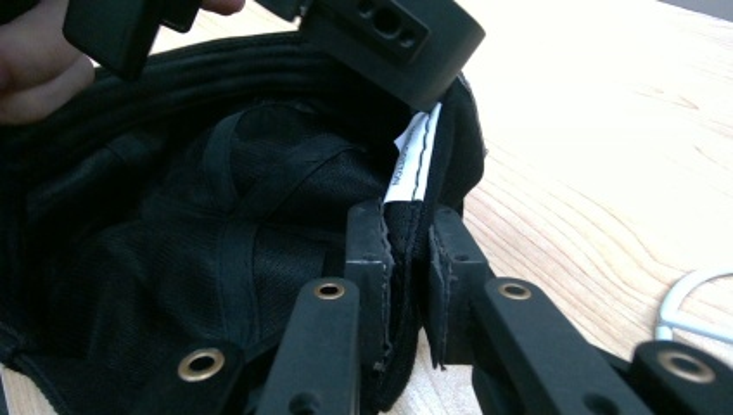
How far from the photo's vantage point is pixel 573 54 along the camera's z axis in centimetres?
31.8

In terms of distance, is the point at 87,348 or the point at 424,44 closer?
the point at 424,44

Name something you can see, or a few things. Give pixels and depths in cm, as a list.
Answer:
- white label [414,163]: 9.3 cm

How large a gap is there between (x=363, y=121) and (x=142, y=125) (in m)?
0.104

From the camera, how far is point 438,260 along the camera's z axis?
0.082m

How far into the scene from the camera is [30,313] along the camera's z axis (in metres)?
0.129

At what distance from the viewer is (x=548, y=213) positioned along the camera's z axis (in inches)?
7.91

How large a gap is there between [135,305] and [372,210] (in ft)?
0.318

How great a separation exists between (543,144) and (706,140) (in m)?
0.109

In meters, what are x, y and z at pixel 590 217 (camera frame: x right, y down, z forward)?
(0.120, 0.005, 0.200)

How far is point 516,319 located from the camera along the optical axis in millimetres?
60

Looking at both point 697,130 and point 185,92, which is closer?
point 185,92

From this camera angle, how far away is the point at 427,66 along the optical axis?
0.221 ft

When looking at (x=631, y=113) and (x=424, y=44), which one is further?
(x=631, y=113)

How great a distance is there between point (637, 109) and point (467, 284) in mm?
273

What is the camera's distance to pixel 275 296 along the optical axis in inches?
4.86

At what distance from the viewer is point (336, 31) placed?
6.6cm

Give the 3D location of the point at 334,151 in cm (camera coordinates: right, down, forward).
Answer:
(-1.3, -2.3, 15.5)
